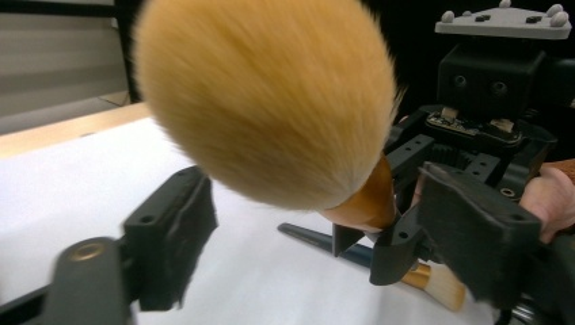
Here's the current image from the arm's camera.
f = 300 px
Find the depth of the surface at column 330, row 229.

The surface at column 330, row 229 sits about 0.310 m away.

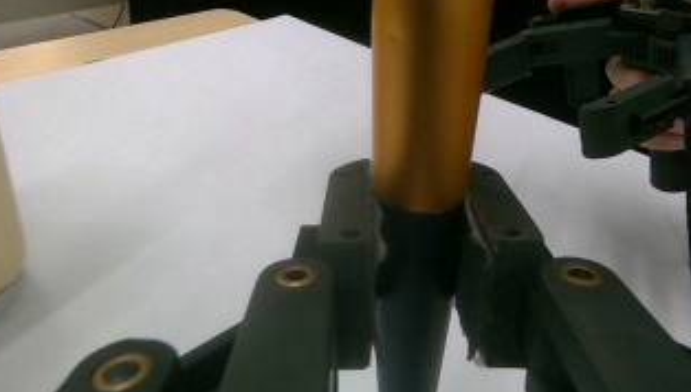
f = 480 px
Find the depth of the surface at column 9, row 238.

The surface at column 9, row 238 sits about 0.211 m away.

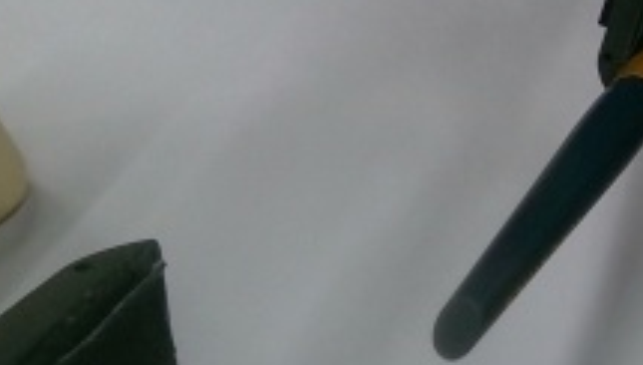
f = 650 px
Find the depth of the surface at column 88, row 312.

The surface at column 88, row 312 sits about 0.077 m away.

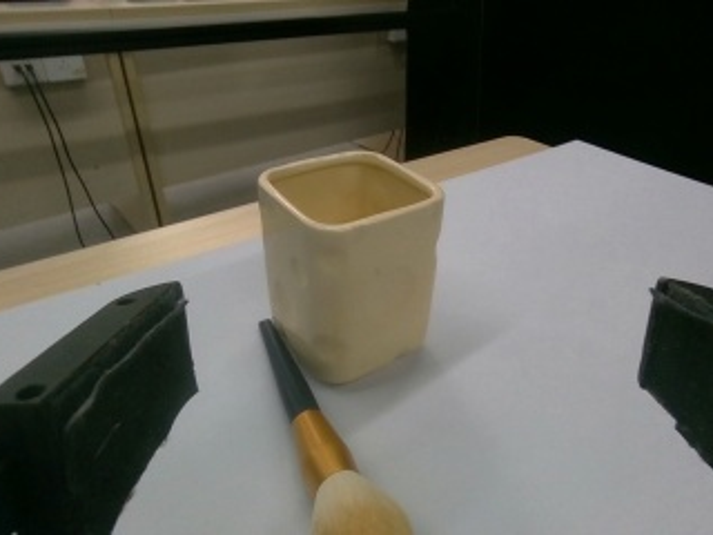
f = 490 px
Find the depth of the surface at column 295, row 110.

The surface at column 295, row 110 sits about 1.604 m away.

